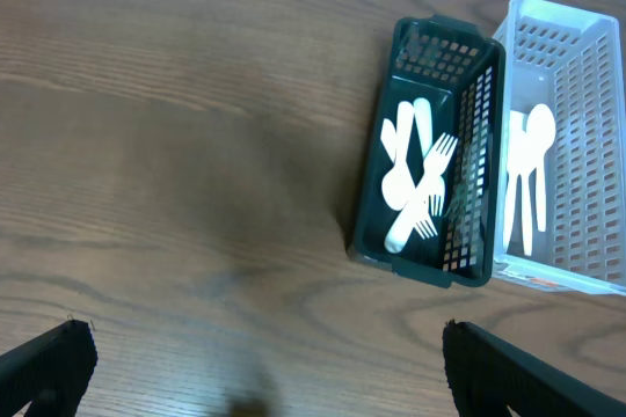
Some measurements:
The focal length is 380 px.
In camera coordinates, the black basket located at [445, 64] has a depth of 462 mm.
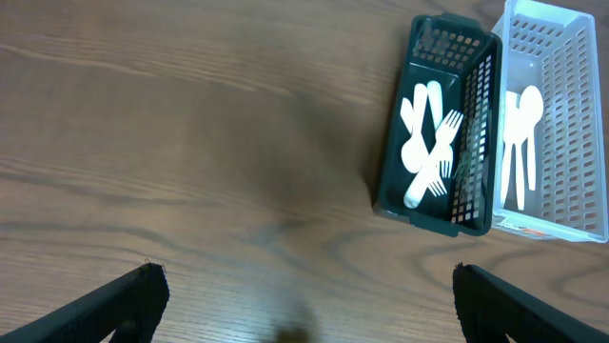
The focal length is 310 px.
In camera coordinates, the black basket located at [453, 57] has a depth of 469 mm.
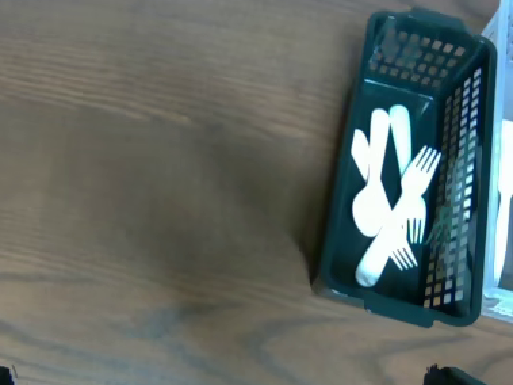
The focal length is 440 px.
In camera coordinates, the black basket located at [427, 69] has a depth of 467 mm.
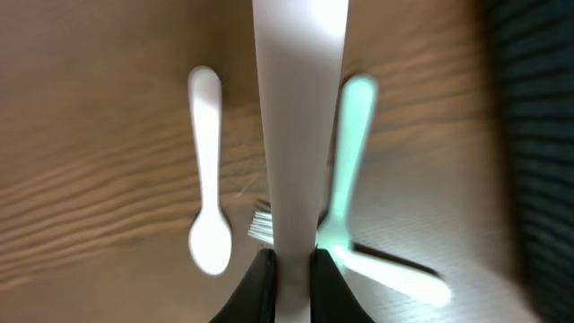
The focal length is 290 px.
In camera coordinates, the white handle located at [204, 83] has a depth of 215 mm.
